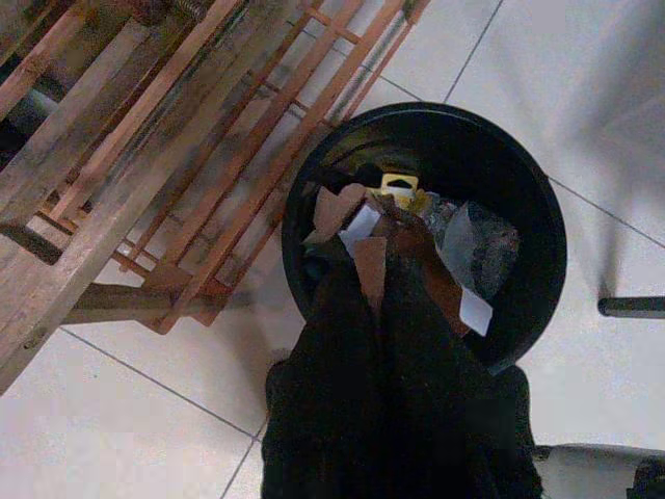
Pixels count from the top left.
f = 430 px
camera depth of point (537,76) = 69 centimeters
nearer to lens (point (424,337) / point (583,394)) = point (424,337)
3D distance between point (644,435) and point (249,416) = 59 centimeters
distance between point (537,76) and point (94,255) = 73 centimeters
